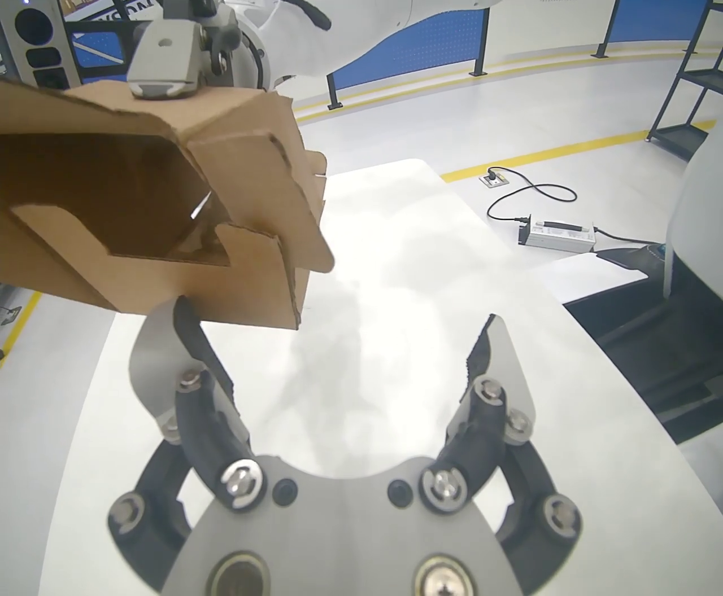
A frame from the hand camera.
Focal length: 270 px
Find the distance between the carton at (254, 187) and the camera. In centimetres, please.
That's 7.3 centimetres.
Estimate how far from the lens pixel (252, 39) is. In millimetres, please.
I'd estimate 184 millimetres.
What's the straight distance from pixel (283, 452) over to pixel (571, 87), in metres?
Roughly 3.318 metres in a straight line.
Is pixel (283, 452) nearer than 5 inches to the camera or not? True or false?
false
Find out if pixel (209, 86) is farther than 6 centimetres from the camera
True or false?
true
